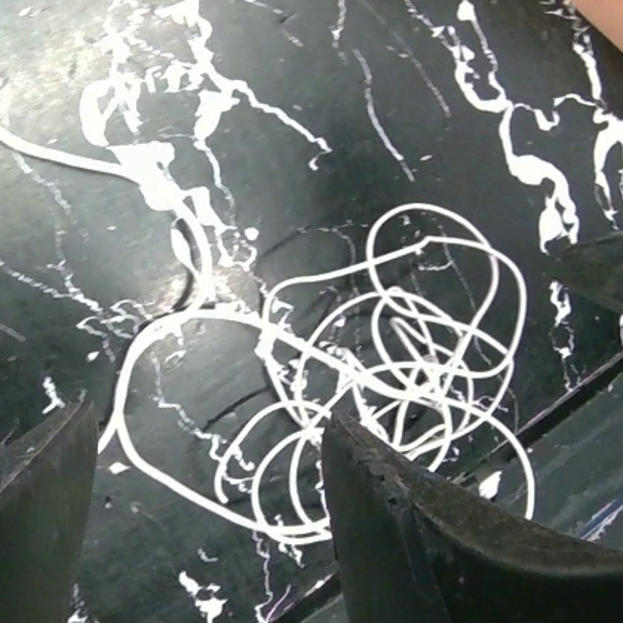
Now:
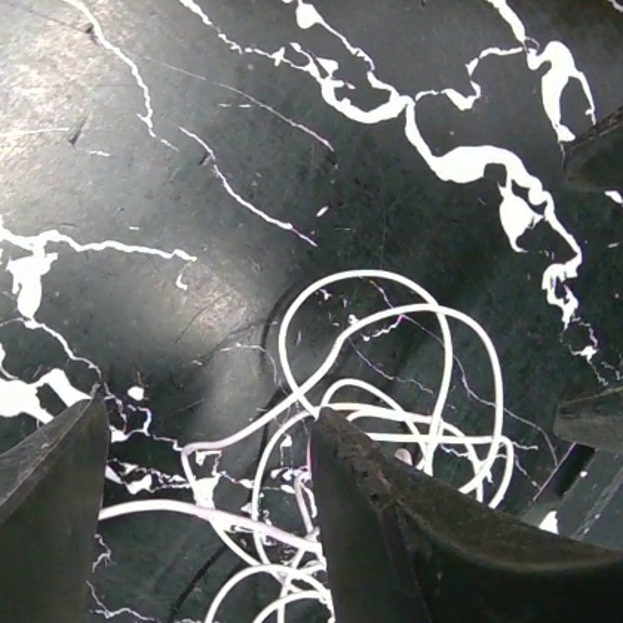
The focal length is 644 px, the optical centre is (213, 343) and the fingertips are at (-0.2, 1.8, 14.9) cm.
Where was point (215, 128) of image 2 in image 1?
[378, 62]
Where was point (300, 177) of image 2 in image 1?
[421, 125]
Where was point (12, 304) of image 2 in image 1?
[192, 124]
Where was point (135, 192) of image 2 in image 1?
[308, 81]
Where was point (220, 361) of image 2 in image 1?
[316, 236]
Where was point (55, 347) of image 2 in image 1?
[209, 170]
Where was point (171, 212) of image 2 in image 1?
[326, 108]
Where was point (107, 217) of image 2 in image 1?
[283, 90]
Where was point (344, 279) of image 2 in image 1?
[427, 211]
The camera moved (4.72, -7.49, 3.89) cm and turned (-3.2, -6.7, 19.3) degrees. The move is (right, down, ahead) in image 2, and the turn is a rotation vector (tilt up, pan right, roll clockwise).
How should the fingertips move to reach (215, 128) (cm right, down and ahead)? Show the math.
In image 1: (378, 62)
Lens distortion: small
Without the rotation = (378, 62) rotated by (3.2, 6.7, -19.3) degrees = (349, -45)
Disparity in y = -45 - 128 = -173 px
Pixels from centre = -45 - 343 = -388 px
Depth = (focal length * move down - pixels from centre * move ahead) / disparity = (644 * (-7.49) - (-388) * 3.89) / (-173) = (-4823.56 - (-1509.32)) / (-173) = -3314.24 / (-173) = 19.2 cm
Right of the camera = (x - centre x) * depth / focal length = (215 - 213) * 19.2 / 644 = 0.1 cm
Down from the camera = (y - centre y) * depth / focal length = (128 - 343) * 19.2 / 644 = -6.4 cm
From the fingertips = (right, down, depth) - fingertips = (0.1, -6.4, 19.2) - (-0.2, 1.8, 14.9) = (0.3, -8.2, 4.3) cm
Would closing now pinch that exact spot? no
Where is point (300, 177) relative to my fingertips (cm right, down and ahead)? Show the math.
In image 1: (421, 125)
Lens distortion: small
Without the rotation = (421, 125) rotated by (3.2, 6.7, -19.3) degrees = (415, 1)
Disparity in y = 1 - 177 = -176 px
Pixels from centre = 1 - 343 = -342 px
Depth = (focal length * move down - pixels from centre * move ahead) / disparity = (644 * (-7.49) - (-342) * 3.89) / (-176) = (-4823.56 - (-1330.38)) / (-176) = -3493.18 / (-176) = 19.8 cm
Right of the camera = (x - centre x) * depth / focal length = (300 - 213) * 19.8 / 644 = 2.7 cm
Down from the camera = (y - centre y) * depth / focal length = (177 - 343) * 19.8 / 644 = -5.1 cm
From the fingertips = (right, down, depth) - fingertips = (2.7, -5.1, 19.8) - (-0.2, 1.8, 14.9) = (2.9, -6.9, 4.9) cm
Would closing now pinch that exact spot? no
